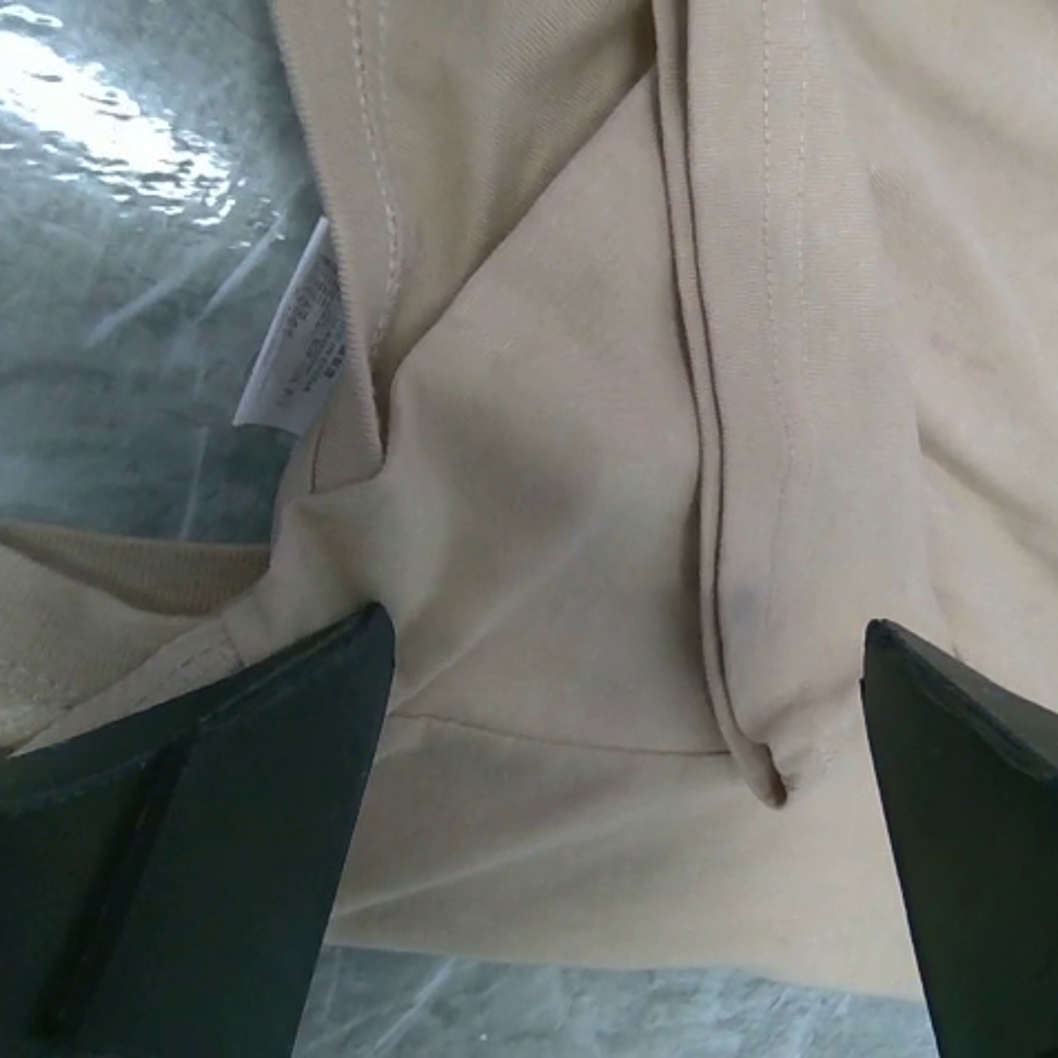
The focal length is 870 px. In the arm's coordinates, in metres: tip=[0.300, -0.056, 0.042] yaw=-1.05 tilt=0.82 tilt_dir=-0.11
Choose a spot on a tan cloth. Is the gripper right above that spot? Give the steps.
Tan cloth: at (786, 320)
Spot straight below the gripper: (548, 587)
Gap right in the picture: about 0.054 m
Gap up in the picture: about 0.052 m
Picture right, in the arm's axes = (cos(yaw), sin(yaw)) = (cos(-1.05), sin(-1.05)) = (0.498, -0.867)
Picture up, in the arm's axes = (-sin(yaw), cos(yaw)) = (0.867, 0.498)
Move = gap right * picture right + gap up * picture up = 0.054 * (0.498, -0.867) + 0.052 * (0.867, 0.498) = (0.072, -0.021) m
New position = tip + move = (0.300, -0.056) + (0.072, -0.021) = (0.372, -0.077) m
Distance to move = sqrt(0.072^2 + (-0.021)^2) = 0.075 m
Lined up (within 0.02 m)? 0.075 >= 0.02, so no
